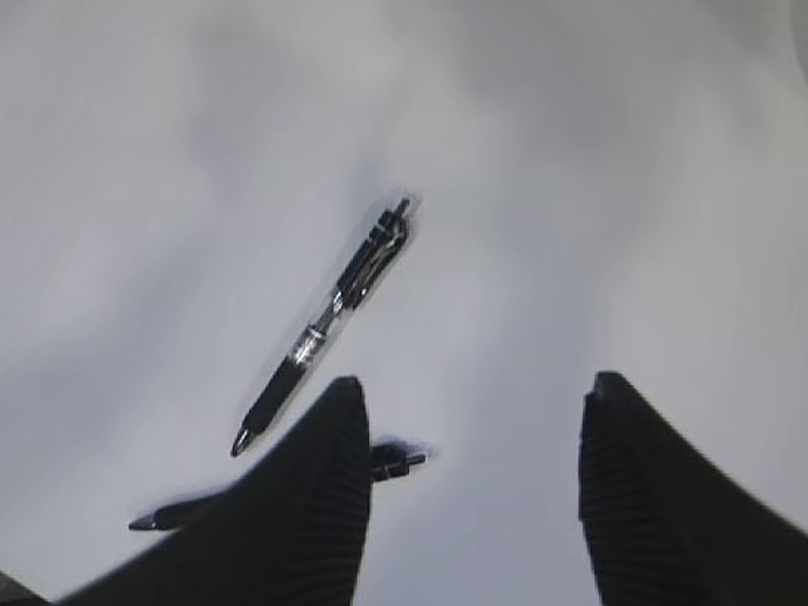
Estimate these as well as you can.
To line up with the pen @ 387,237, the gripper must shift left.
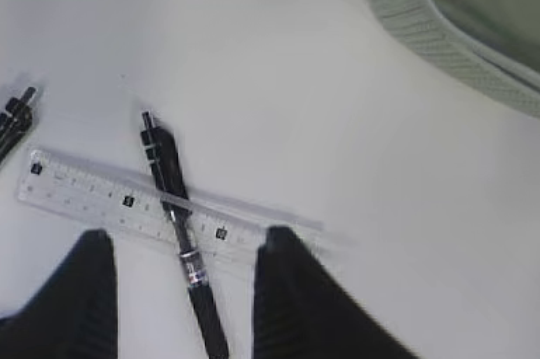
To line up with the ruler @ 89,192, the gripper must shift left.
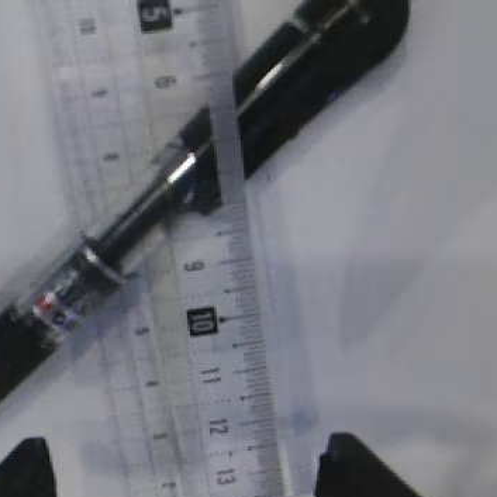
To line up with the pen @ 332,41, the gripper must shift right.
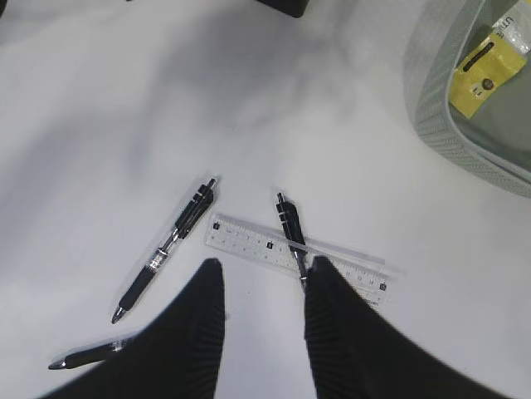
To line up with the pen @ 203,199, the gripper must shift left.
